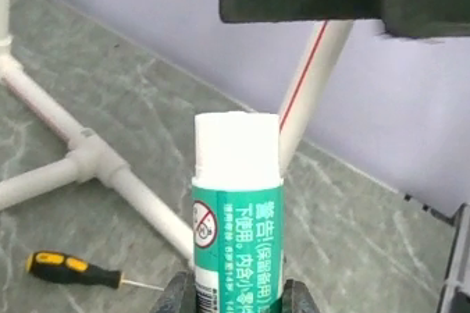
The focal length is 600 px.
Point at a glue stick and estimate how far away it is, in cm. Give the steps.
Position in the image: (237, 137)
Opposite edges: (196, 282), (281, 282)
Apparent size = 281 - 196 = 85 px
Real size: about 1.8 cm
Depth = focal length * real size / apparent size = 600 * 1.8 / 85 = 12.7 cm
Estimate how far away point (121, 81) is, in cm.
78.9
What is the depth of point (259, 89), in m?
0.89
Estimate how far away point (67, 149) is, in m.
0.67
